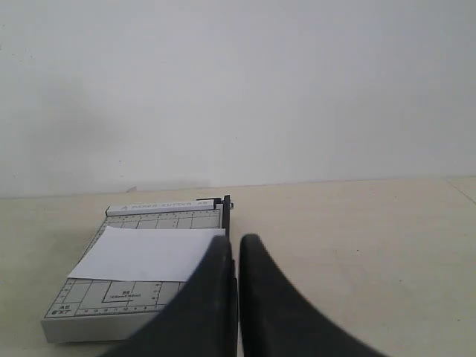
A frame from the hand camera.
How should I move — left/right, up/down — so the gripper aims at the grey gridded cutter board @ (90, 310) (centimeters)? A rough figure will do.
15 cm to the left and 20 cm down
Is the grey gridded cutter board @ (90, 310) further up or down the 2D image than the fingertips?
Down
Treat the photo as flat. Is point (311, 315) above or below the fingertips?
Below
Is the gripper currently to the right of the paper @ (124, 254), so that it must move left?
Yes
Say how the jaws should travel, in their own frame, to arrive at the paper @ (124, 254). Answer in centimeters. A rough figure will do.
14 cm to the left, 20 cm down and 29 cm forward
